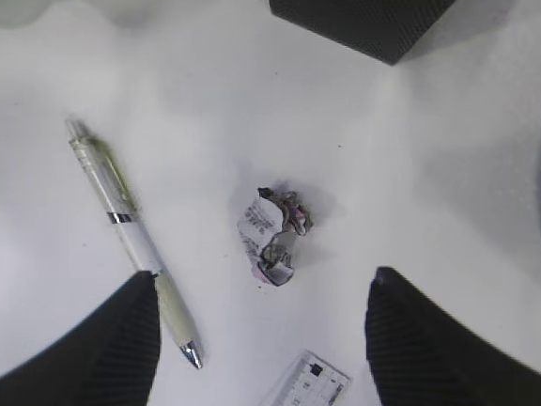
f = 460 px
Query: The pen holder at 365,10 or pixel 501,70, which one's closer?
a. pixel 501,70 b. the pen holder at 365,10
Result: b. the pen holder at 365,10
